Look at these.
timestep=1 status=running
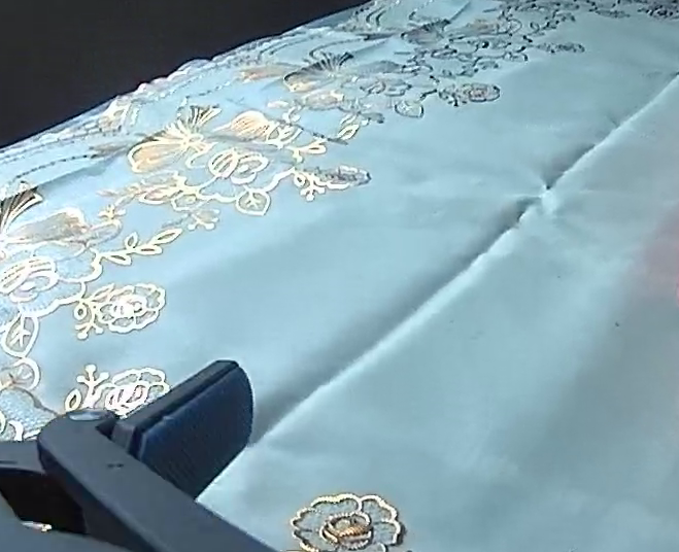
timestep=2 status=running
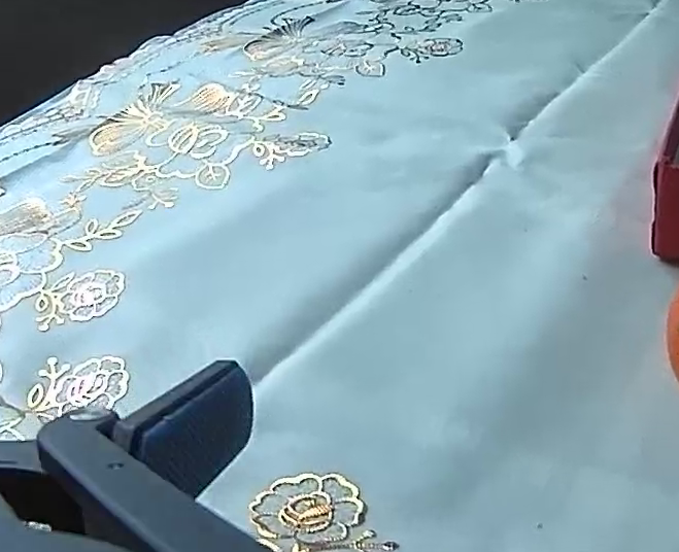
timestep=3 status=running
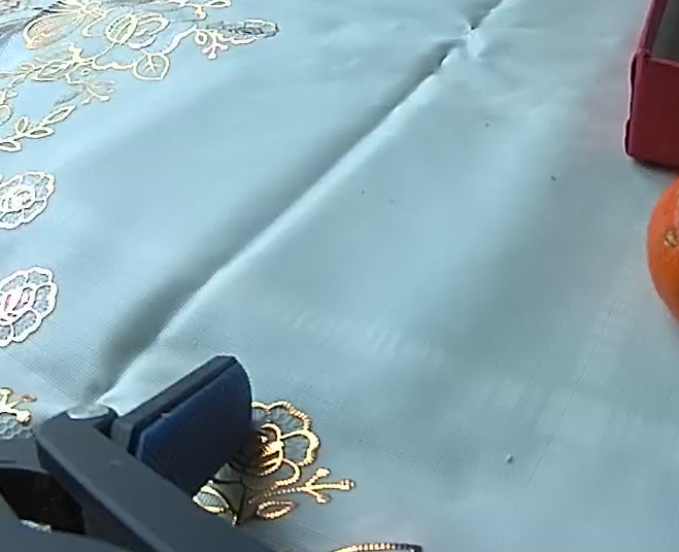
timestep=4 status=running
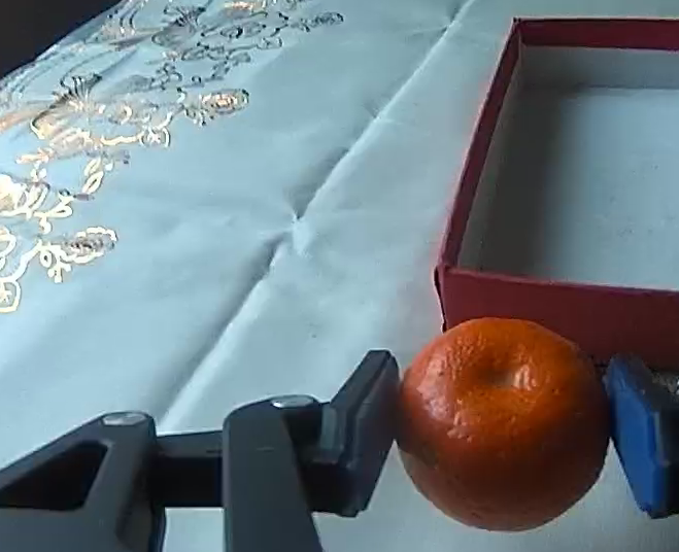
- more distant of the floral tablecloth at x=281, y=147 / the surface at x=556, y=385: The floral tablecloth at x=281, y=147
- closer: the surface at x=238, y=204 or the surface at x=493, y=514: The surface at x=493, y=514
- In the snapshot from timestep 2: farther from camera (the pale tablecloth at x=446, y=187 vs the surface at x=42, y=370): The pale tablecloth at x=446, y=187
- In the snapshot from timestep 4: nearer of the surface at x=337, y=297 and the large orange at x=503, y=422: The large orange at x=503, y=422
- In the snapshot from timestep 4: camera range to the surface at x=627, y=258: 9.8 in
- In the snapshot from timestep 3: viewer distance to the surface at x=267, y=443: 6.2 in
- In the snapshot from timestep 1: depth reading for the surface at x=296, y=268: 11.1 in
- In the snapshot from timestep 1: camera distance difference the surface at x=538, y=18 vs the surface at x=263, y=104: 4.3 in
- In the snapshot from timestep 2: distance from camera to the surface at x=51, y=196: 13.0 in
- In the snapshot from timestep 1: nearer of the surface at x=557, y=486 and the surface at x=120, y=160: The surface at x=557, y=486
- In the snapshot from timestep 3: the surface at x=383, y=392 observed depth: 6.5 in
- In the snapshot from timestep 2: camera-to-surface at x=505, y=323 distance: 8.6 in
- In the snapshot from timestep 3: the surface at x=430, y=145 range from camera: 9.1 in
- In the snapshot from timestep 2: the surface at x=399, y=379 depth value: 8.2 in
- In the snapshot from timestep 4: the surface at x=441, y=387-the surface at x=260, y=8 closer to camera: The surface at x=441, y=387
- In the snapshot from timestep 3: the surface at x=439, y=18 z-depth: 11.5 in
